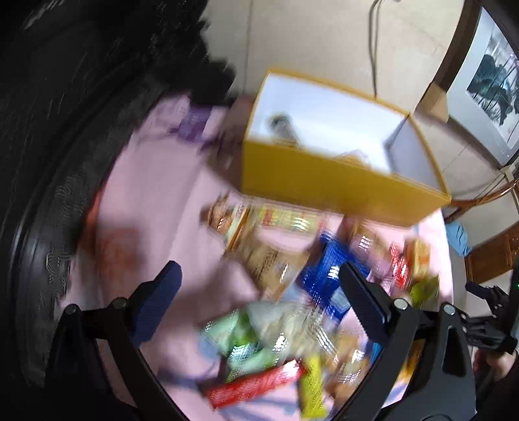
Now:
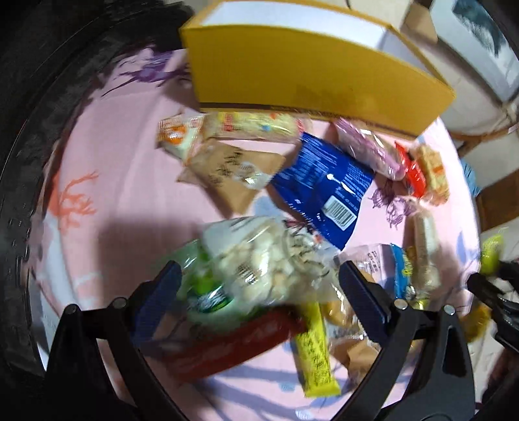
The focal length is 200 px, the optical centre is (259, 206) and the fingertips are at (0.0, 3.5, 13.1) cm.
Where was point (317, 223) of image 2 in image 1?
[324, 307]
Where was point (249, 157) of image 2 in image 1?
[283, 256]
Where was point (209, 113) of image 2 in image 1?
[252, 204]
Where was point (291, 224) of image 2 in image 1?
[307, 307]
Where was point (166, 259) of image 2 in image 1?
[211, 320]
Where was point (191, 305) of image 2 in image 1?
[232, 355]
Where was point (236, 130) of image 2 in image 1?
[273, 225]
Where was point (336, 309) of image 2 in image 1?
[330, 361]
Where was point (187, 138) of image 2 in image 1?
[232, 225]
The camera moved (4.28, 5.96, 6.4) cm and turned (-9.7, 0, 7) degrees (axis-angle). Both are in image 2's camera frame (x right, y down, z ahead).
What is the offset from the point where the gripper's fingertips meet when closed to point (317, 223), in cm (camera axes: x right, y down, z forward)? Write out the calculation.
In image 1: (324, 307)
Lens distortion: too large to triangulate
Estimated depth ≈ 16.7 cm
Right of the camera ≈ 5.0 cm
Down from the camera ≈ 1.5 cm
Offset = (right, down, depth) - fingertips = (5.0, 1.5, 16.7) - (0.0, 3.5, 13.1) = (5.0, -2.0, 3.6) cm
Between the fingers? no
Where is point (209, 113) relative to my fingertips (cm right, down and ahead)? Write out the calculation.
In image 1: (252, 204)
Lens distortion: too large to triangulate
Estimated depth ≈ 20.8 cm
Right of the camera ≈ -5.8 cm
Down from the camera ≈ -10.8 cm
Offset = (right, down, depth) - fingertips = (-5.8, -10.8, 20.8) - (0.0, 3.5, 13.1) = (-5.8, -14.3, 7.7) cm
Between the fingers? no
